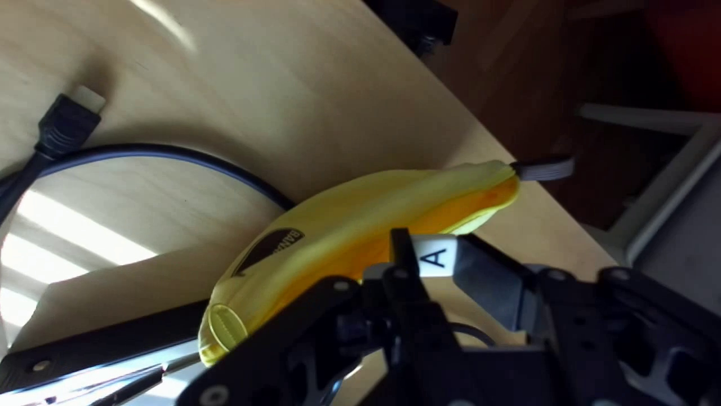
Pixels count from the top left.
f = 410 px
**Between the surface at [480, 95] and the surface at [424, 104], what's closest to the camera?
1) the surface at [480, 95]
2) the surface at [424, 104]**
2

**Between the surface at [246, 199] and the surface at [562, 202], what's closest to the camera?
1) the surface at [562, 202]
2) the surface at [246, 199]**
2

**Between the surface at [230, 118] and the surface at [683, 42], what's closest to the camera?
1) the surface at [230, 118]
2) the surface at [683, 42]**
1

**What is the depth value of the surface at [617, 385]?
1) 13.5 centimeters
2) 7.4 centimeters
3) 4.0 centimeters
4) 24.7 centimeters**
2

**Find the distance between the surface at [424, 104] and the surface at [562, 202].
1) 121.4 centimeters
2) 264.2 centimeters
3) 55.8 centimeters
4) 25.6 centimeters**
1

**What's the 3D distance the surface at [617, 385] to the surface at [230, 118]?
1) 11.6 centimeters
2) 22.8 centimeters**
2

